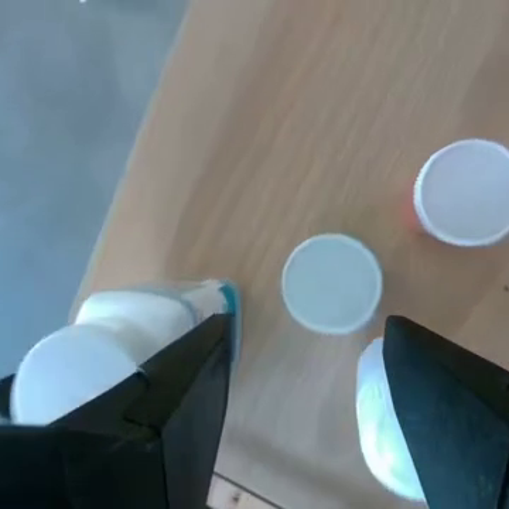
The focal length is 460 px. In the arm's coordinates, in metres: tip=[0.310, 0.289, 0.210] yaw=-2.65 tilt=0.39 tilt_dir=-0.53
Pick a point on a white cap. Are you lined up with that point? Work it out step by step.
White cap: pixel (332, 270)
Going straight down, the gripper lands at: (322, 329)
Offset right in the image ~ 0.004 m
Offset up in the image ~ 0.016 m
Image right, in the arm's axes = (cos(yaw), sin(yaw)) = (cos(-2.65), sin(-2.65)) = (-0.882, -0.472)
Image up, in the arm's axes = (-sin(yaw), cos(yaw)) = (0.472, -0.882)
Move = offset right * image right + offset up * image up = 0.004 * (-0.882, -0.472) + 0.016 * (0.472, -0.882) = (0.004, -0.016) m
New position = tip + move = (0.310, 0.289) + (0.004, -0.016) = (0.314, 0.273) m
Length of the move = sqrt(0.004**2 + (-0.016)**2) = 0.016 m
Lined up (within 0.02 m)? 0.016 < 0.02, so yes
